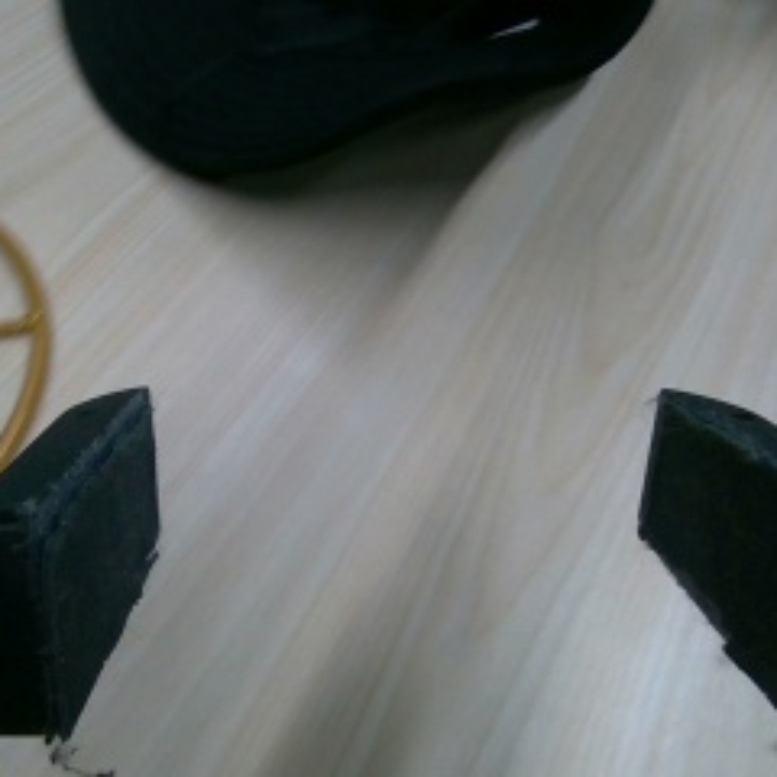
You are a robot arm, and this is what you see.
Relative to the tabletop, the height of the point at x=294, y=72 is 1.7cm.
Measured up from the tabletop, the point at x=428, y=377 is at 0.0cm.
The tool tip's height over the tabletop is 6.3cm.
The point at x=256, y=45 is 1.7cm above the tabletop.
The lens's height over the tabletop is 15.9cm.
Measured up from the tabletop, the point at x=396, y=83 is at 2.4cm.
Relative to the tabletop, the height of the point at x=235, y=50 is 1.6cm.
